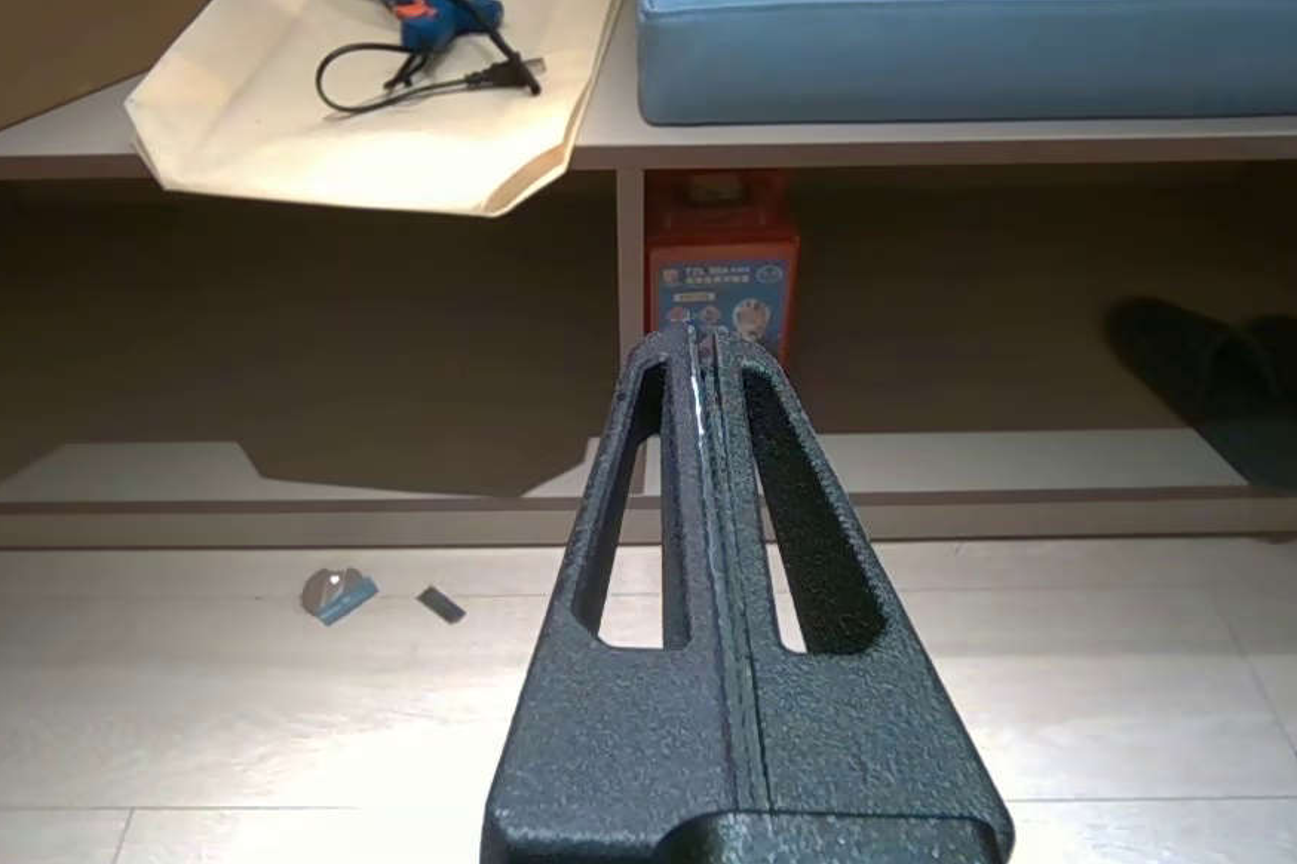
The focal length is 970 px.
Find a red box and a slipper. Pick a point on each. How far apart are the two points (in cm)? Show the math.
Red box: at (720, 232), depth ≈ 84.3 cm
Slipper: at (1201, 365), depth ≈ 91.5 cm
Offset across the image ≈ 48.1 cm
Depth offset = 91.5 - 84.3 = 7.2 cm
Distance = sqrt(offset across the image^2 + depth offset^2) = sqrt(48.1^2 + 7.2^2) = 48.6 cm
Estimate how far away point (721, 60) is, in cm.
62.4
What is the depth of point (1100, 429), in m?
0.92
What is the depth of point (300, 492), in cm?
89.0
